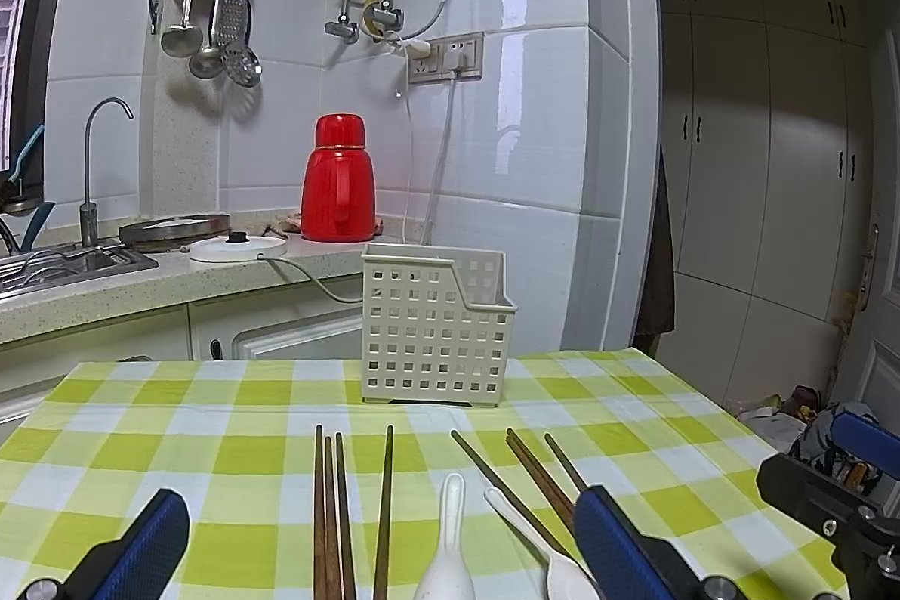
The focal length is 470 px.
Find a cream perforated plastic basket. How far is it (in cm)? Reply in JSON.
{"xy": [433, 327], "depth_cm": 43.1}
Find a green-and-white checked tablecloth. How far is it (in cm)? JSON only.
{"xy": [203, 440], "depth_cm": 38.2}
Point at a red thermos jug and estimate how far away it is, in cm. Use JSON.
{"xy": [339, 180], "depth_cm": 74.4}
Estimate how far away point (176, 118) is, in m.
0.847
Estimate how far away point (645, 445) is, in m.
0.400
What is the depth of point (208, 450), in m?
0.370
